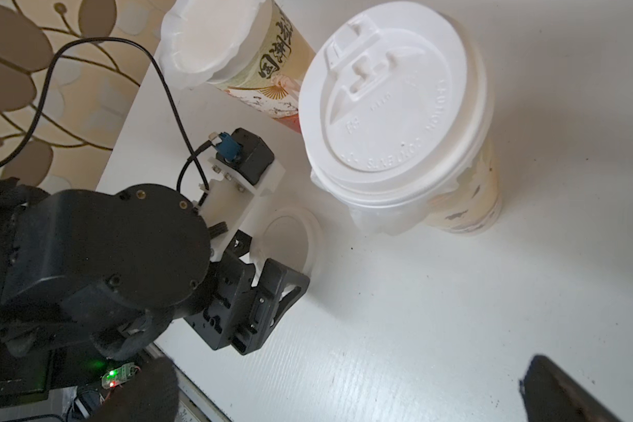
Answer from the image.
The forward distance from the fingertips along the gripper's axis to the lid at pixel column 385, row 78 is 9.4cm.
Relative to my fingers, the lid at pixel column 385, row 78 is on my right.
In the eye-in-hand camera, the up/down gap between the gripper's aim and the lid at pixel column 385, row 78 is 5.7cm up.
